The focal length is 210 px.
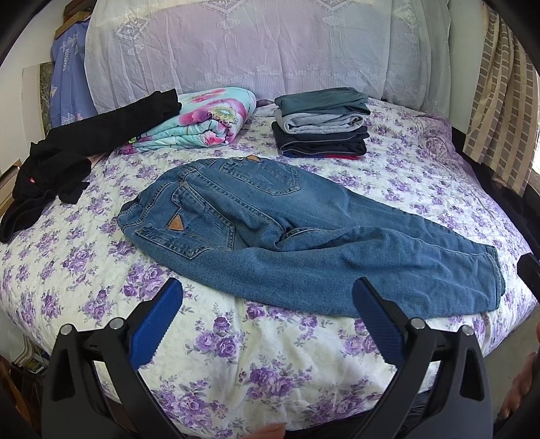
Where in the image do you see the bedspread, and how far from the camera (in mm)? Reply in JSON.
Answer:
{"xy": [236, 355], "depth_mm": 170}

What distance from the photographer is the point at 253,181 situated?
1.078 ft

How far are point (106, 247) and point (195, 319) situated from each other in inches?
7.84

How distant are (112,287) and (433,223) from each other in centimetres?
54.3

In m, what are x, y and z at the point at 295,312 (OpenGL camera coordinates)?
(0.031, -0.099, -0.209)

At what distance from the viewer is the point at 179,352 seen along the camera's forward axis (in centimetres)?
16.0

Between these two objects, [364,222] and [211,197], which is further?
[364,222]

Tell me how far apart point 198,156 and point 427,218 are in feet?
1.798

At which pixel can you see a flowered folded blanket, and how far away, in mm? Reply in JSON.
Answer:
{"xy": [202, 124], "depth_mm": 516}

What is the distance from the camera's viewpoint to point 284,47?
0.648m

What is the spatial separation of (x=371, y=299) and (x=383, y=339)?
0.071 ft

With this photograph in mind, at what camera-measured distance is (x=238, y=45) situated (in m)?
0.641

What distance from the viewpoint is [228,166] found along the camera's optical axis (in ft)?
1.098

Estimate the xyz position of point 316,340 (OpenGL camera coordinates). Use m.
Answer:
(0.050, -0.120, -0.182)

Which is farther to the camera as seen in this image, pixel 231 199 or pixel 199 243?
pixel 231 199

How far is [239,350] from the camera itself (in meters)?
0.176

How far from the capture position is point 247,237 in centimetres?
27.6

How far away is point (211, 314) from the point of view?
195 mm

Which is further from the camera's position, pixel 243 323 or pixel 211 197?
pixel 211 197
